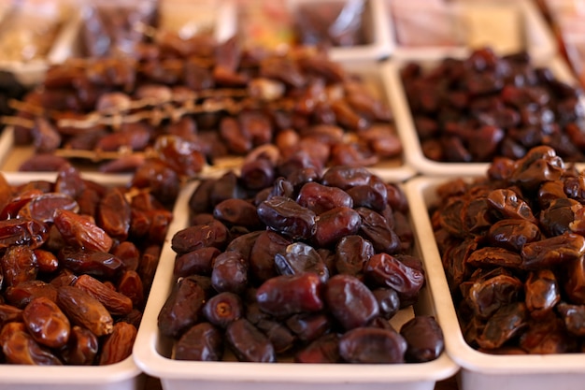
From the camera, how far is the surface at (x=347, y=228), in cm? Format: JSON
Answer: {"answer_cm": 51.6}
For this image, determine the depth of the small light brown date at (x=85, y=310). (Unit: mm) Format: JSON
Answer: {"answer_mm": 501}
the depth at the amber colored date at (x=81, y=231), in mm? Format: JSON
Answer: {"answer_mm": 537}
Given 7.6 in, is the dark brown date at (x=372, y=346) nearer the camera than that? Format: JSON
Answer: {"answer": false}
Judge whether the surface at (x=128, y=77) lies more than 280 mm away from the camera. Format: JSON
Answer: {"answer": true}
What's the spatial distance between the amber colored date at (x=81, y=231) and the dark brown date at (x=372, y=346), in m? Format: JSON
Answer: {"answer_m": 0.184}
